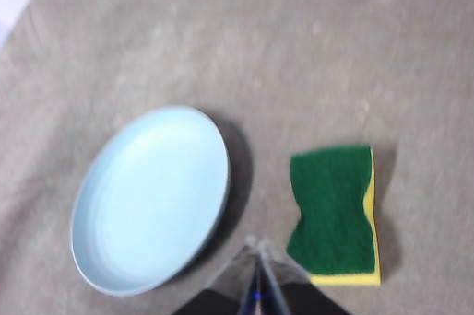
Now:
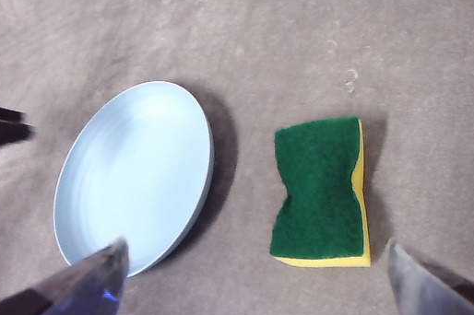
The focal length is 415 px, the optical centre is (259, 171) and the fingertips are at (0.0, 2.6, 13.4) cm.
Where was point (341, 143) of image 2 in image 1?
[354, 169]
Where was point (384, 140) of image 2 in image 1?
[393, 167]
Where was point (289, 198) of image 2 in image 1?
[303, 219]
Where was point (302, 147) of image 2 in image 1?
[316, 172]
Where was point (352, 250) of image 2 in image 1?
[364, 268]
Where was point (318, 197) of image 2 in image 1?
[331, 218]
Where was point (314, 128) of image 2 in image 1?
[329, 155]
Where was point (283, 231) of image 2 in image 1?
[297, 249]
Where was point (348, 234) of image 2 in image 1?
[360, 253]
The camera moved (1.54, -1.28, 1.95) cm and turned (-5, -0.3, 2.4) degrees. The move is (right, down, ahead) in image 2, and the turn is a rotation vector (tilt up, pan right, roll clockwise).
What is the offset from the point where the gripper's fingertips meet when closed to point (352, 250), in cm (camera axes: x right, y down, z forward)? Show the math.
Match in image 1: (364, 268)
Lens distortion: small
With the camera's turn undone = (364, 268) rotated by (5, 0.3, -2.4) degrees = (368, 226)
Shift in y = 226 - 250 = -24 px
Pixels from centre = 226 - 171 = 55 px
Depth = (focal length * move down - pixels from centre * move ahead) / shift = (415 * (-1.28) - 55 * 1.95) / (-24) = (-531.2 - 107.25) / (-24) = -638.45 / (-24) = 26.6 cm
Right of the camera = (x - centre x) * depth / focal length = (352 - 259) * 26.6 / 415 = 6.0 cm
Down from the camera = (y - centre y) * depth / focal length = (250 - 171) * 26.6 / 415 = 5.1 cm
Offset = (right, down, depth) - fingertips = (6.0, 5.1, 26.6) - (0.0, 2.6, 13.4) = (6.0, 2.5, 13.2) cm
Between the fingers? no
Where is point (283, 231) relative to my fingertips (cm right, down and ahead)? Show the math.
Match in image 1: (297, 249)
Lens distortion: small
With the camera's turn undone = (297, 249) rotated by (5, 0.3, -2.4) degrees = (301, 210)
Shift in y = 210 - 231 = -21 px
Pixels from centre = 210 - 171 = 39 px
Depth = (focal length * move down - pixels from centre * move ahead) / shift = (415 * (-1.28) - 39 * 1.95) / (-21) = (-531.2 - 76.05) / (-21) = -607.25 / (-21) = 28.9 cm
Right of the camera = (x - centre x) * depth / focal length = (283 - 259) * 28.9 / 415 = 1.7 cm
Down from the camera = (y - centre y) * depth / focal length = (231 - 171) * 28.9 / 415 = 4.2 cm
Offset = (right, down, depth) - fingertips = (1.7, 4.2, 28.9) - (0.0, 2.6, 13.4) = (1.7, 1.6, 15.5) cm
Between the fingers? no
